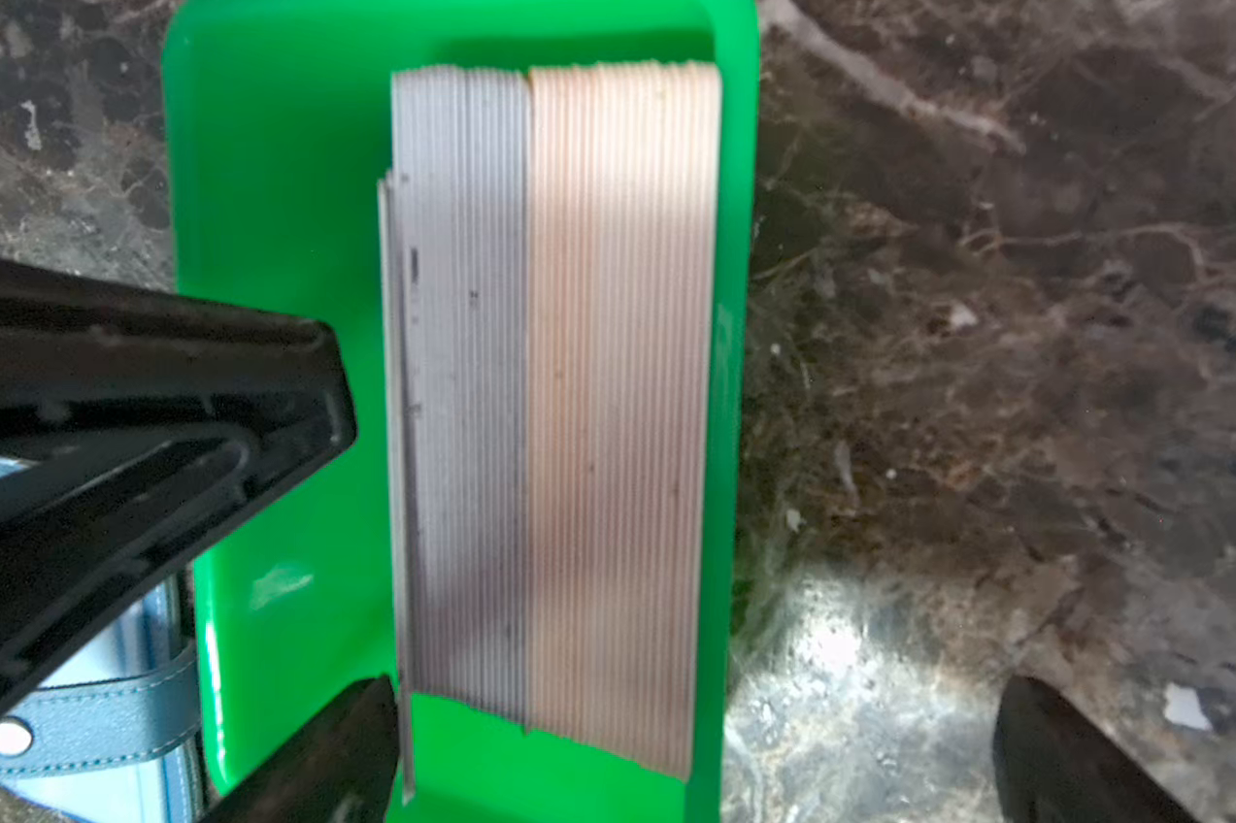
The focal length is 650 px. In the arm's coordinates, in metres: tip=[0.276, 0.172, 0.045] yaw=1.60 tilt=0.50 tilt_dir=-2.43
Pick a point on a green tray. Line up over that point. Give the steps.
Green tray: pixel (534, 819)
Where the gripper would land: (685, 716)
Gap right in the image ≈ -0.031 m
Gap up in the image ≈ -0.029 m
Image right, in the arm's axes = (cos(yaw), sin(yaw)) = (cos(1.60), sin(1.60)) = (-0.029, 1.000)
Image up, in the arm's axes = (-sin(yaw), cos(yaw)) = (-1.000, -0.029)
Move = gap right × image right + gap up × image up = -0.031 × (-0.029, 1.000) + (-0.029) × (-1.000, -0.029) = (0.030, -0.030) m
Goal = tip + move = (0.276, 0.172) + (0.030, -0.030) = (0.306, 0.142) m
Distance to move = √(0.030² + (-0.030)²) = 0.042 m
Already lined up (within 0.02 m)? 0.042 ≥ 0.02, so no
